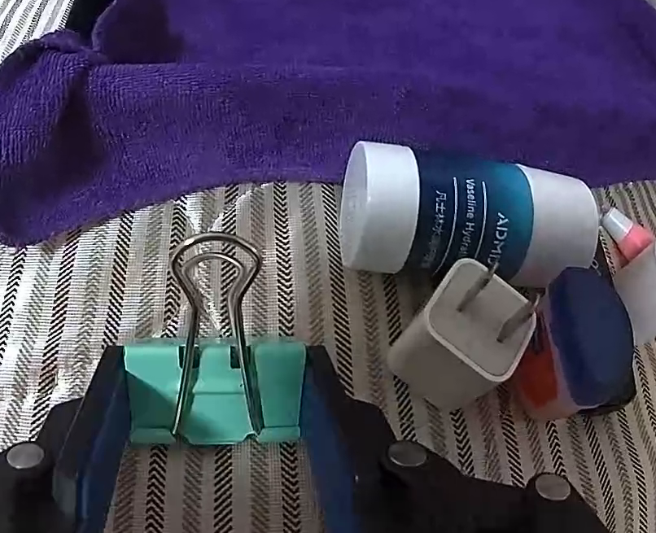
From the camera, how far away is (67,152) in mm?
122

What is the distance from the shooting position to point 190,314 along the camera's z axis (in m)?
0.131

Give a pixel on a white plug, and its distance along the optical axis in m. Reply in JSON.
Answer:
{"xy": [462, 337], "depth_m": 0.114}

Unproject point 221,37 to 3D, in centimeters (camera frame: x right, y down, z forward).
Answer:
(-4.1, -9.5, 18.7)

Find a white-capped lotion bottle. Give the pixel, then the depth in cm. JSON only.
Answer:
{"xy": [466, 219], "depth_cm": 12.7}

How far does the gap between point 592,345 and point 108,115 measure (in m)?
0.142

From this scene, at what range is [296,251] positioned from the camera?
0.486ft

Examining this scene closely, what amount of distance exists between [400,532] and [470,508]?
0.011 metres

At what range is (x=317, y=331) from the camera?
136 millimetres

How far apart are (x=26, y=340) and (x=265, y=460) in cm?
7.2

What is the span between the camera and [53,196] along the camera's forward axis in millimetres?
124

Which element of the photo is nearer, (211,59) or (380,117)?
(380,117)

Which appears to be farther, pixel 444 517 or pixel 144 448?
pixel 144 448

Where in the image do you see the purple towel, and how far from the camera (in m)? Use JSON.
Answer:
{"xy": [352, 36], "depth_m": 0.202}

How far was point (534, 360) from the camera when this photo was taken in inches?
4.95

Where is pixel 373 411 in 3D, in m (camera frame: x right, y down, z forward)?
(0.010, 0.028, 0.095)

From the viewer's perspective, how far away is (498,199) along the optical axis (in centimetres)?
12.9

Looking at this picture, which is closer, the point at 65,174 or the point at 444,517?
the point at 444,517

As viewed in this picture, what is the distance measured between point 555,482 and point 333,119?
0.111 m

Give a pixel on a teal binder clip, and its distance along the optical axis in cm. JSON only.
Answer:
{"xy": [214, 394], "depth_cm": 11.3}

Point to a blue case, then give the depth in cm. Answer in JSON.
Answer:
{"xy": [588, 337], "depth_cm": 11.2}

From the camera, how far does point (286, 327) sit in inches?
5.32
